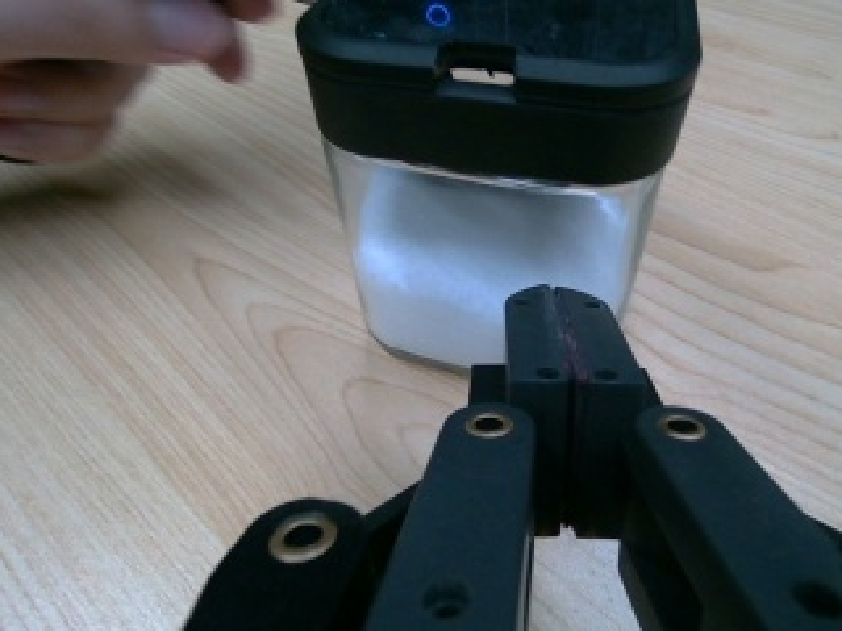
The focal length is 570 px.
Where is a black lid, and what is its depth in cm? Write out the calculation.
Pixel: (564, 114)
Opposite edges: (311, 92), (690, 92)
Size in the image = 690 - 311 = 379 px
True size ≈ 6.7 cm
Distance from the camera = focal length × true size / size in the image = 570 × 6.7 / 379 = 10.1 cm
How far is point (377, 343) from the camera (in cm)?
16.4
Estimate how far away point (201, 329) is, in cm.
16.6
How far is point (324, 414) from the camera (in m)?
0.15
